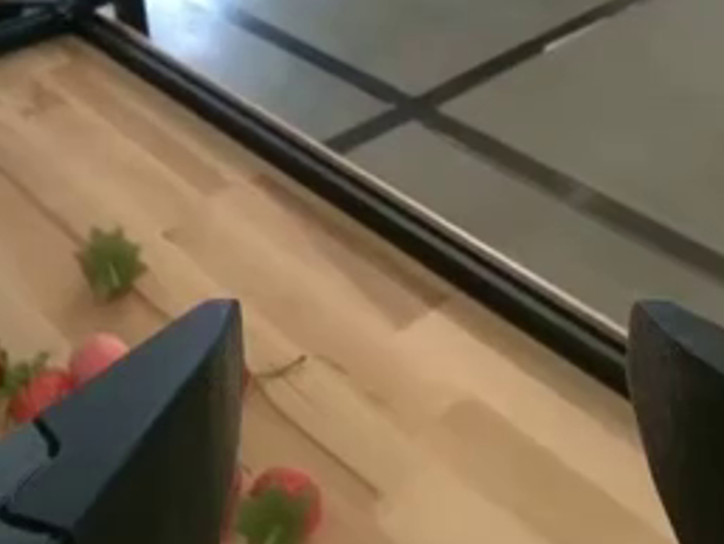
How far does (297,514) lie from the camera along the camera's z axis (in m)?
0.391

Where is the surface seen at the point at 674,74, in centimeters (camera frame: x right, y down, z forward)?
(86.9, -54.9, 249.5)

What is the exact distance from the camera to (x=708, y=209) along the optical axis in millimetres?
2032

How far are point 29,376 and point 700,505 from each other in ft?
1.351

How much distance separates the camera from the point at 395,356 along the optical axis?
1.614ft

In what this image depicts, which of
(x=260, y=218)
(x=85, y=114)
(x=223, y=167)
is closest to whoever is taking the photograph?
(x=260, y=218)

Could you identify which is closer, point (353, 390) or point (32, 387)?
point (32, 387)

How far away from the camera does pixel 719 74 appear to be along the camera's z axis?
8.177 feet

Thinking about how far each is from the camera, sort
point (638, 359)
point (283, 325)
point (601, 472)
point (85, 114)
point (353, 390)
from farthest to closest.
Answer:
1. point (85, 114)
2. point (283, 325)
3. point (353, 390)
4. point (601, 472)
5. point (638, 359)

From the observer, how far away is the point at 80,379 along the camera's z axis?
45.3 cm

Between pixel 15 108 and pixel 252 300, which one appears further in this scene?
pixel 15 108

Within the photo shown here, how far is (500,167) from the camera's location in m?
2.162

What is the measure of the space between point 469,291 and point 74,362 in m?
0.215

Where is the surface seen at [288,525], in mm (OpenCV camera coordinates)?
(-30, 103, 390)

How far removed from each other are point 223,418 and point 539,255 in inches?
73.32

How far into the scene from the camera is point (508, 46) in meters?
2.632

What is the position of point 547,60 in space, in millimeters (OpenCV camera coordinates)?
(528, -602, 2557)

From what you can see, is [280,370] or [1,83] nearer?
[280,370]

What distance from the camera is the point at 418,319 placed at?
1.679ft

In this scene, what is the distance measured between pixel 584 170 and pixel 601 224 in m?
0.211

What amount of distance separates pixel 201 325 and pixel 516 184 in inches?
80.64

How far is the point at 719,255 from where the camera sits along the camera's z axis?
191.2 cm

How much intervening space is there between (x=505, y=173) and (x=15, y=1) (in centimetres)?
149.9
